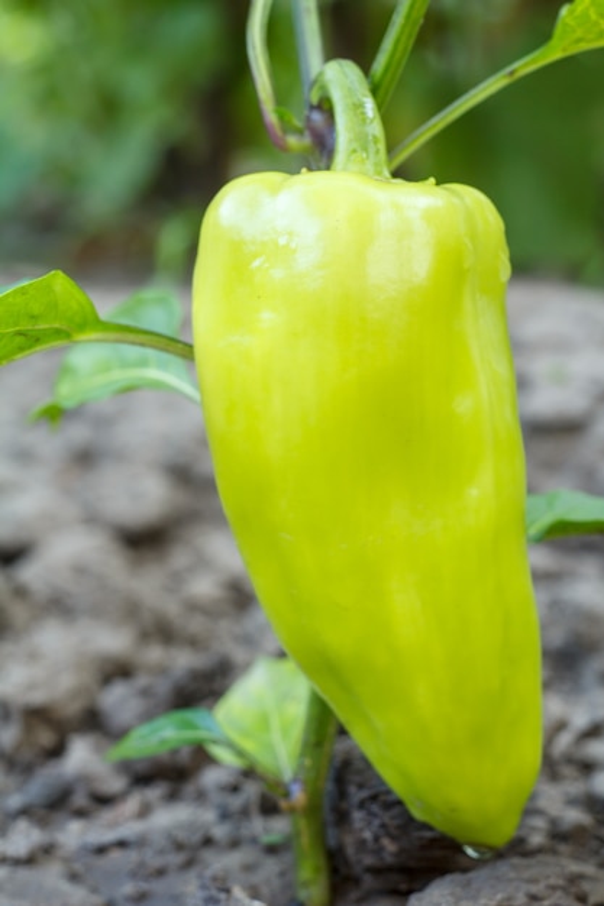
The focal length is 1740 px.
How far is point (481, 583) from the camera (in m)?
0.295
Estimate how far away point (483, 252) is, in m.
0.296
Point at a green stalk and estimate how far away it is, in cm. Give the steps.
Location: (468, 103)
Endpoints: (390, 158), (542, 52)
Span in pixels = sqrt((542 - 390)**2 + (158 - 52)**2) = 185 px
True span ~ 3.4 cm
Depth = focal length * true span / span in pixels = 1740 * 3.4 / 185 = 32.0 cm
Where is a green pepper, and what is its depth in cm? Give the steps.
Location: (380, 468)
Endpoints: (310, 172), (472, 844)
Span in pixels = sqrt((472 - 310)**2 + (844 - 172)**2) = 691 px
True span ~ 11.6 cm
Depth = focal length * true span / span in pixels = 1740 * 11.6 / 691 = 29.2 cm
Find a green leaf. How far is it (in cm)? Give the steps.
Location: (123, 359)
Endpoints: (32, 417), (180, 323)
Span in pixels = sqrt((180 - 32)**2 + (417 - 323)**2) = 175 px
True span ~ 3.8 cm
Depth = focal length * true span / span in pixels = 1740 * 3.8 / 175 = 37.8 cm
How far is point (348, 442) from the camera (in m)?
0.287
